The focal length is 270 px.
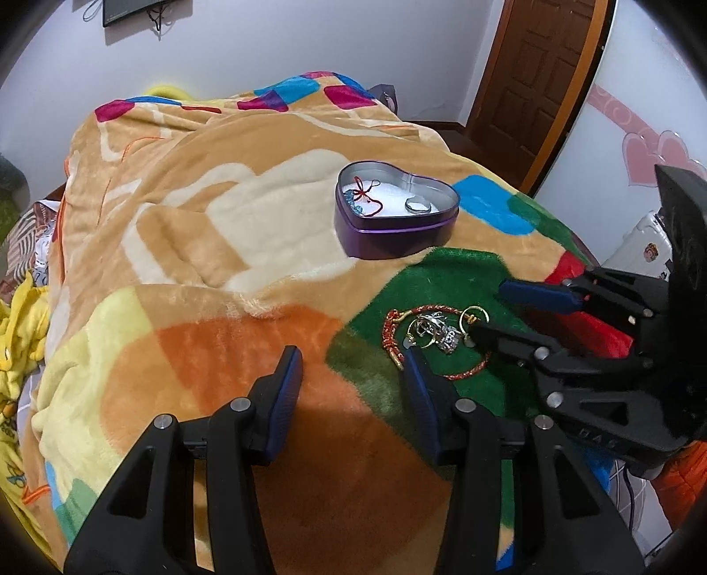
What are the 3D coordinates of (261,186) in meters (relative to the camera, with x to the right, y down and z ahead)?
(-0.086, -0.092, 0.232)

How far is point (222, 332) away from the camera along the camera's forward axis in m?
0.130

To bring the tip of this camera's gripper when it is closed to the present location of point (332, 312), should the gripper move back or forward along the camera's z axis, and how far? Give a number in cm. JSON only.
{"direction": "forward", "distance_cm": 3.0}

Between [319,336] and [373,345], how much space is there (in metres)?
0.031

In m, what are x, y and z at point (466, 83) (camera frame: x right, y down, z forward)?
(0.885, -1.578, 1.551)

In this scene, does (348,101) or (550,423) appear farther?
(348,101)

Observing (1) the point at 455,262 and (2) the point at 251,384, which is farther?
(1) the point at 455,262

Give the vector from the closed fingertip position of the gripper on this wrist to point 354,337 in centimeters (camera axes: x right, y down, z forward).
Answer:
(0.1, -0.5, 2.1)

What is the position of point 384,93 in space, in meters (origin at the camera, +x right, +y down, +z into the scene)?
(0.161, -1.009, 1.167)

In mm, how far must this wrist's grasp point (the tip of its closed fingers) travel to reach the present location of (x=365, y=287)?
56

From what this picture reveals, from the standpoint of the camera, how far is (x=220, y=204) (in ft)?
0.699

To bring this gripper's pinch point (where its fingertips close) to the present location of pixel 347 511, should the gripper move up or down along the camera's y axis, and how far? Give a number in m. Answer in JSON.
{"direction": "down", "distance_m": 0.049}

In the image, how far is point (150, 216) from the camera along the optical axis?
18.3 centimetres

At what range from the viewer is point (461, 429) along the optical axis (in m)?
0.069

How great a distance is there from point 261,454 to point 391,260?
0.154 meters

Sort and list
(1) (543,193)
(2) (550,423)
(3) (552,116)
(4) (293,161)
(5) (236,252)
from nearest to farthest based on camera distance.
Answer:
(2) (550,423) → (5) (236,252) → (4) (293,161) → (1) (543,193) → (3) (552,116)

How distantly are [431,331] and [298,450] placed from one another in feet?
0.336

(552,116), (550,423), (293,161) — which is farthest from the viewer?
(552,116)

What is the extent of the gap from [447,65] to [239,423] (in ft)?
7.073

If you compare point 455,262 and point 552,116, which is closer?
point 455,262

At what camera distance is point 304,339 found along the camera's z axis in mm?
146

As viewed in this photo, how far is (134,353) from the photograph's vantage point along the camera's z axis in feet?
0.315

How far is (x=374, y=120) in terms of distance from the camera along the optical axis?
543 mm

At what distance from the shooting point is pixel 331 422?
0.329 feet

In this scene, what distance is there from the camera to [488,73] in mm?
1361

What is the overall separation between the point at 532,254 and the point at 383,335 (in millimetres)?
164

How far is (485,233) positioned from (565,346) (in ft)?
0.400
